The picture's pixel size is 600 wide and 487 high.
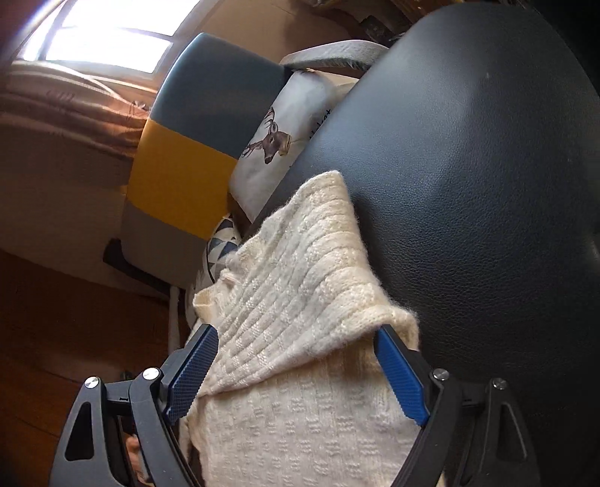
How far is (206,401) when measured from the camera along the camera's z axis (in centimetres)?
32.1

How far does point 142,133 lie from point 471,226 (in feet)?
3.359

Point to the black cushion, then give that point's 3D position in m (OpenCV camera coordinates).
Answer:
(468, 180), at (0.113, -0.053, 0.112)

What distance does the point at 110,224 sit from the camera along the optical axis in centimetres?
99.9

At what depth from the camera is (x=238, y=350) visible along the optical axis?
25.1cm

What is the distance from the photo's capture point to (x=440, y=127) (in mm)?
132

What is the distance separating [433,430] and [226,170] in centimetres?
87.4

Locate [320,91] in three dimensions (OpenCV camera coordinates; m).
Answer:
(0.061, -0.425, 0.458)

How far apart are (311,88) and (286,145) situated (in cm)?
17.6

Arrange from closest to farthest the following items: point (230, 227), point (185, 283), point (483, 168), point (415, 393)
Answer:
point (415, 393)
point (483, 168)
point (230, 227)
point (185, 283)

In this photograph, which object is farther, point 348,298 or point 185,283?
point 185,283

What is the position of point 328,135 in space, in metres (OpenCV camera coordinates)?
(0.041, -0.156, 0.254)

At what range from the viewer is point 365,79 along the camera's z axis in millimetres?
219

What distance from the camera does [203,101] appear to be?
596mm

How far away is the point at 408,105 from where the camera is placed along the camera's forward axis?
16.0cm

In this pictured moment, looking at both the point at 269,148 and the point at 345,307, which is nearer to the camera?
the point at 345,307

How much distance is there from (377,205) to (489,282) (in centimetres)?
10.7

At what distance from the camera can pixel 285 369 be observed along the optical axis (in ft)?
0.596
